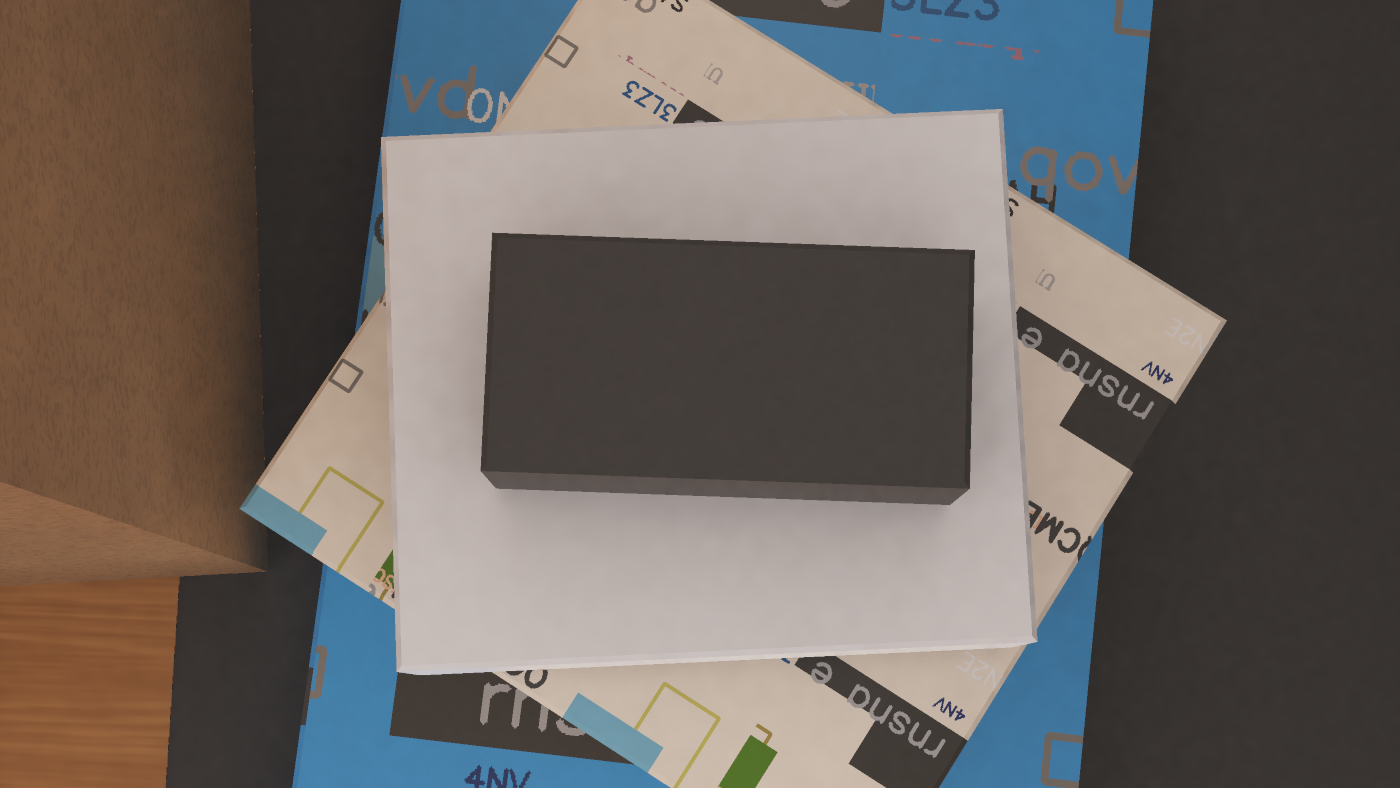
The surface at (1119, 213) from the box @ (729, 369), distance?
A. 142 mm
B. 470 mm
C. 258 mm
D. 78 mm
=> A.
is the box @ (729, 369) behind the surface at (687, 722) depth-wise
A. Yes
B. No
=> B.
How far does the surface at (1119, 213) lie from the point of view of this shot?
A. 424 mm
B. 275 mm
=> A.
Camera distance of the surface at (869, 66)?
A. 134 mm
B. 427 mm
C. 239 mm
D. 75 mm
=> B.
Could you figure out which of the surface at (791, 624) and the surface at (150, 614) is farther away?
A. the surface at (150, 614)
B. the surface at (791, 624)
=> A.
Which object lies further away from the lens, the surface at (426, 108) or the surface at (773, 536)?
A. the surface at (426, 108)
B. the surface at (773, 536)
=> A.
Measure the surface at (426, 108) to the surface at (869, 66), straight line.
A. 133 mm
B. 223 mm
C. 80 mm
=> C.
